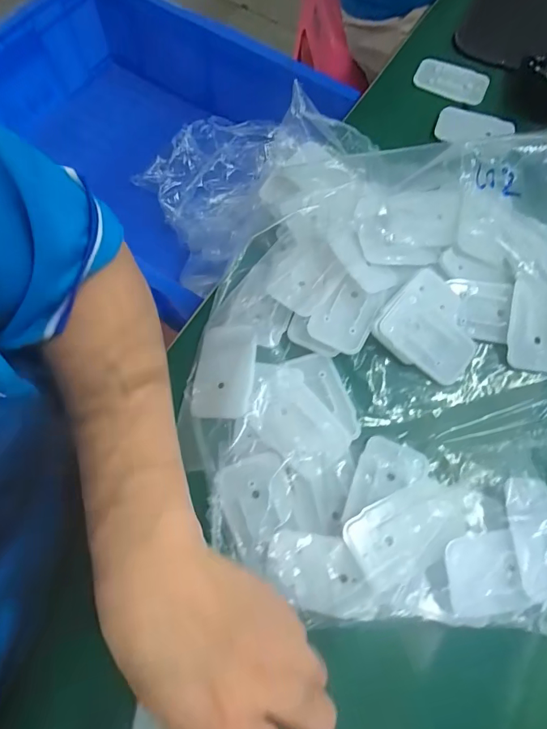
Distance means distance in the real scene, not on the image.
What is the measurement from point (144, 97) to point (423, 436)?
2.600ft

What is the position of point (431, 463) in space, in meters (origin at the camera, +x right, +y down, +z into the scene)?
(0.106, 0.066, 0.293)

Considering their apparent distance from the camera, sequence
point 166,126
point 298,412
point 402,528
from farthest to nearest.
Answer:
point 166,126, point 298,412, point 402,528

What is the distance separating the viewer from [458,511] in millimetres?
280

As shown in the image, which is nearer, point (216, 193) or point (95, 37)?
point (216, 193)

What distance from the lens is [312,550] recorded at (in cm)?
26.2

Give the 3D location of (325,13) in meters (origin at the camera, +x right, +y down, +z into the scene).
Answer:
(0.105, -0.707, 0.881)

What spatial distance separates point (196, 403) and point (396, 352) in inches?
5.84

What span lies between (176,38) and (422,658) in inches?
32.35

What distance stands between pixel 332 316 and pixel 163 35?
0.628 meters

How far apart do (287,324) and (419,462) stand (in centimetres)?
13.3

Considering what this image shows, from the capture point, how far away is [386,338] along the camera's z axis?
0.320 metres

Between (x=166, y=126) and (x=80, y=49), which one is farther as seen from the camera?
(x=166, y=126)

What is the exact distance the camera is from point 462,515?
0.917 ft

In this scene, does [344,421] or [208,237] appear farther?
[208,237]

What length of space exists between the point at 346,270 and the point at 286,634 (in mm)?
236

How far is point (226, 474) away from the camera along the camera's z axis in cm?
28.0

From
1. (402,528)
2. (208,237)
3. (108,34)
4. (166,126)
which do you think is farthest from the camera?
(166,126)

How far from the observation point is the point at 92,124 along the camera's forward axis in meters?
0.799

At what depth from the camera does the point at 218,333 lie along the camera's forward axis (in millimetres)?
323

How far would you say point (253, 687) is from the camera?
0.190m

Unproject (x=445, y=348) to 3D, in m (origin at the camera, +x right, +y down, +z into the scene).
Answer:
(0.127, -0.012, 0.321)

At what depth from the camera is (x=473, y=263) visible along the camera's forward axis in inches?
13.46
